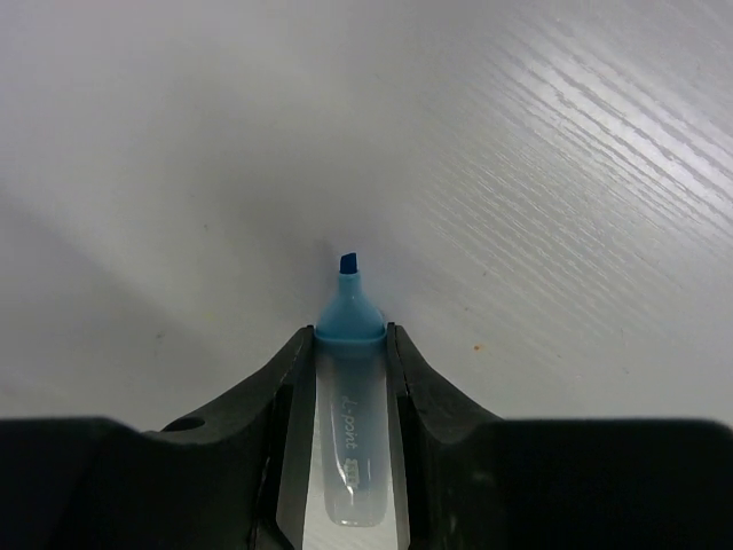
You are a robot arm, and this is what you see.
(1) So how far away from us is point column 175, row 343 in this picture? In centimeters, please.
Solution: 16.9 centimeters
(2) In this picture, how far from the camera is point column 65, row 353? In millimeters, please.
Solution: 176 millimeters
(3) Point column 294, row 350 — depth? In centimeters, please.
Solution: 12.0 centimeters
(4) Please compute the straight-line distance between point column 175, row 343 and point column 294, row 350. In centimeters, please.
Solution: 7.2 centimeters
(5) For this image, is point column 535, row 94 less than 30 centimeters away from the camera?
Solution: Yes
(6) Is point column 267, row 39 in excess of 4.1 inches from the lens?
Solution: Yes
